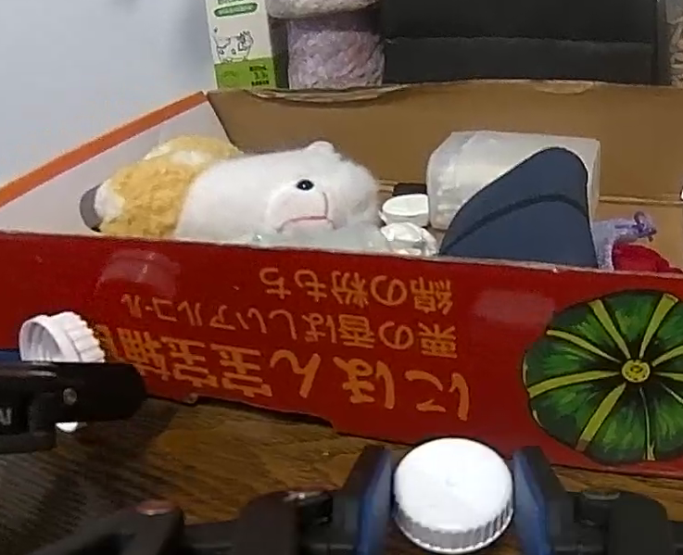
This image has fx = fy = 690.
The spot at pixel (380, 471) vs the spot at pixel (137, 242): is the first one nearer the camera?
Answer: yes
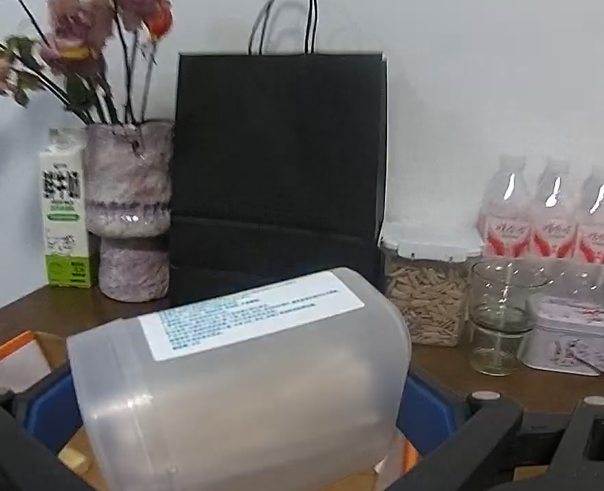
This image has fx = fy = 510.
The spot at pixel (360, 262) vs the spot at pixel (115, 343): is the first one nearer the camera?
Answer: no
